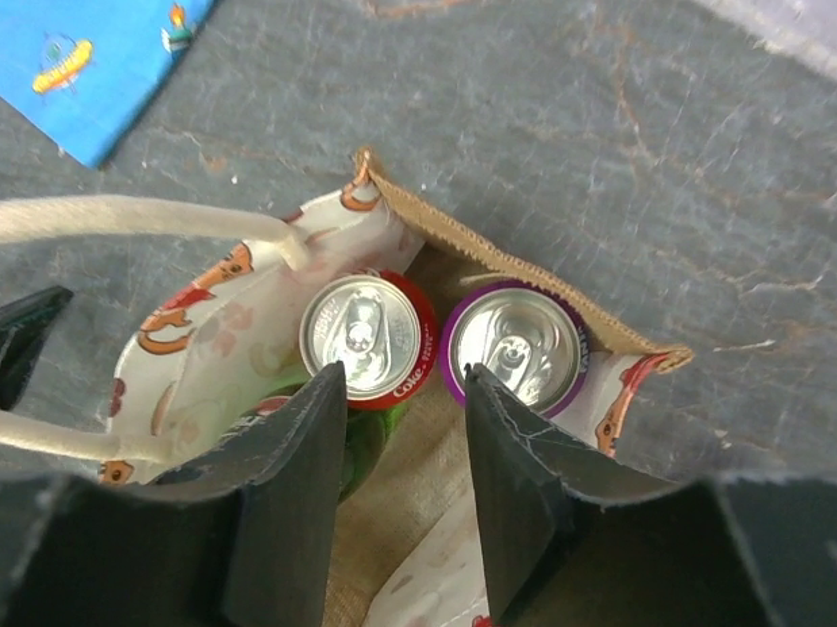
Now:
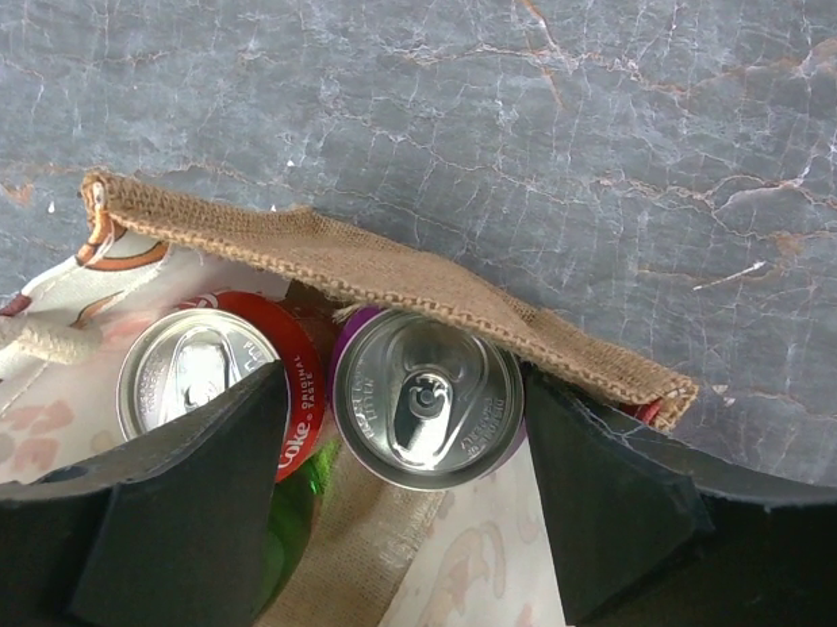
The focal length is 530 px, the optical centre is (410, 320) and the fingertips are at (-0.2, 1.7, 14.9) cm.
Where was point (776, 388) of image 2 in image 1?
[766, 443]
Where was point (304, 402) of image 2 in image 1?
[424, 355]
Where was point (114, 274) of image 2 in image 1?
[345, 212]
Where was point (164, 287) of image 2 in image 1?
[355, 236]
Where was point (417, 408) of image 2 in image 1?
[504, 360]
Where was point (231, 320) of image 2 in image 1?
[389, 289]
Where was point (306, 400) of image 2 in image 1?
[425, 354]
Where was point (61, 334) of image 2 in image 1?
[301, 245]
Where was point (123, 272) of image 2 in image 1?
[350, 212]
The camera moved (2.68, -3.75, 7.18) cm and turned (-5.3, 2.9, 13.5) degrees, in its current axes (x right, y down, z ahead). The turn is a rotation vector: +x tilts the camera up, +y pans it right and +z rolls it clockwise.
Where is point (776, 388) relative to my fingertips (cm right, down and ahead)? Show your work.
Match in image 1: (766, 443)
Lens distortion: small
Without the rotation = (766, 443) rotated by (5.3, -2.9, -13.5) degrees = (738, 310)
Shift in y = 310 - 388 = -78 px
Pixels from centre = 310 - 320 = -10 px
Depth = (focal length * move down - pixels from centre * move ahead) / shift = (530 * (-3.75) - (-10) * 7.18) / (-78) = (-1987.5 - (-71.8)) / (-78) = -1915.7 / (-78) = 24.6 cm
Right of the camera ~ 17.2 cm
Down from the camera ~ 3.2 cm
From the fingertips = (right, down, depth) - fingertips = (17.2, 3.2, 24.6) - (-0.2, 1.7, 14.9) = (17.4, 1.5, 9.7) cm
If I closed now, would that point be between the fingertips? no
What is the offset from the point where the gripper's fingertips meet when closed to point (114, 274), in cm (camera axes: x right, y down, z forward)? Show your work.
Match in image 1: (345, 212)
Lens distortion: small
Without the rotation = (345, 212) rotated by (5.3, -2.9, -13.5) degrees = (286, 181)
Shift in x = 286 - 114 = 172 px
Pixels from centre = 286 - 410 = -124 px
Depth = (focal length * move right - pixels from centre * move ahead) / shift = (530 * 2.68 - (-124) * 7.18) / 172 = (1420.4 - (-890.32)) / 172 = 2310.72 / 172 = 13.4 cm
Right of the camera = (x - centre x) * depth / focal length = (114 - 410) * 13.4 / 530 = -7.5 cm
Down from the camera = (y - centre y) * depth / focal length = (274 - 320) * 13.4 / 530 = -1.2 cm
From the fingertips = (right, down, depth) - fingertips = (-7.5, -1.2, 13.4) - (-0.2, 1.7, 14.9) = (-7.3, -2.9, -1.5) cm
If I closed now, would that point be between the fingertips? no
